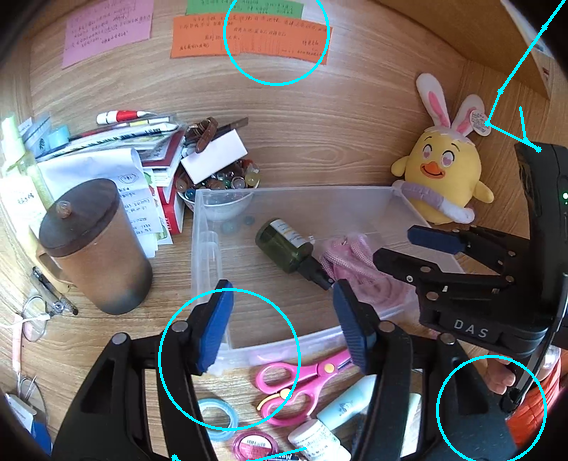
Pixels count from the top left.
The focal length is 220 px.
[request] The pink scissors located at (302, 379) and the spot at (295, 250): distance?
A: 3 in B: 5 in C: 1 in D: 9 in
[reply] B
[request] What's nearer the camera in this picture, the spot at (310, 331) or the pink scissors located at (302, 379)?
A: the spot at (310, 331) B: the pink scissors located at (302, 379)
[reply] B
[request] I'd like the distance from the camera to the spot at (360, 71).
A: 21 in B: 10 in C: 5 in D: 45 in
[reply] B
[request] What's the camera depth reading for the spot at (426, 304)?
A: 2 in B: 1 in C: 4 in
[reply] C
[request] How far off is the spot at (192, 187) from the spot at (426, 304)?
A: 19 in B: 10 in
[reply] B
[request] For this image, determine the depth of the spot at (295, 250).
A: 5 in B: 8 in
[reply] B
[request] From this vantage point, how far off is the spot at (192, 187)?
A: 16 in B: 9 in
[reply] B
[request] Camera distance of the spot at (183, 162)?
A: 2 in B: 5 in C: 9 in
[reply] C
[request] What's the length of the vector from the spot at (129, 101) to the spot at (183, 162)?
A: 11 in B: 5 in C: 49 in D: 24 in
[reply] B
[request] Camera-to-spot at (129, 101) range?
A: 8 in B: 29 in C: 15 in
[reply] A
